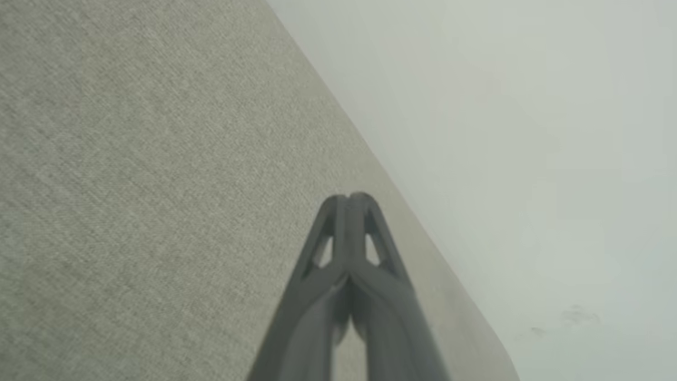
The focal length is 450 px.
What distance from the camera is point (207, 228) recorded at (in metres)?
0.23

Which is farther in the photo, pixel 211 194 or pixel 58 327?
pixel 211 194

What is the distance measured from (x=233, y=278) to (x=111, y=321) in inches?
2.62

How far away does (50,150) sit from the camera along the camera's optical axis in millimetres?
178

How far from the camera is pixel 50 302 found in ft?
0.53

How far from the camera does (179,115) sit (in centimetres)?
24.3

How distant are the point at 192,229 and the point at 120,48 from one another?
0.319ft

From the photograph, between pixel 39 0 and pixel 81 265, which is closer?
pixel 81 265

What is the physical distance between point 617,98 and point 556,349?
2.067ft

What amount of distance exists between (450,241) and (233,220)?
61.8cm

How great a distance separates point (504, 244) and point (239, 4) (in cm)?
62.9

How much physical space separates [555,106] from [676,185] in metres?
0.26

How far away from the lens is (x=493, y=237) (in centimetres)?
78.6

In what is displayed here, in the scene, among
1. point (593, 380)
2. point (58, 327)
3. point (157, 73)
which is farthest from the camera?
point (593, 380)

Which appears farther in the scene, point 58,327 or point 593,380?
point 593,380

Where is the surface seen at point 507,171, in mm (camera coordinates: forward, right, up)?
(694, 269, 30)

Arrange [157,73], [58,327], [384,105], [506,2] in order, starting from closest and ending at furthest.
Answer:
[58,327]
[157,73]
[506,2]
[384,105]

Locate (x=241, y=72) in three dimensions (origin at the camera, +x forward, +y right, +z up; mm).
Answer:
(311, -66, 82)

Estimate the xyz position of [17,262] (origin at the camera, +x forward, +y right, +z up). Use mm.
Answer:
(157, -108, -24)

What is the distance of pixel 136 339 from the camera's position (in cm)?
18.3

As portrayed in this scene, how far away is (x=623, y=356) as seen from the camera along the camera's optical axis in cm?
97.1

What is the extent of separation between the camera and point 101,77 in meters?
0.21

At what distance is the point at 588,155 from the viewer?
65.6 centimetres
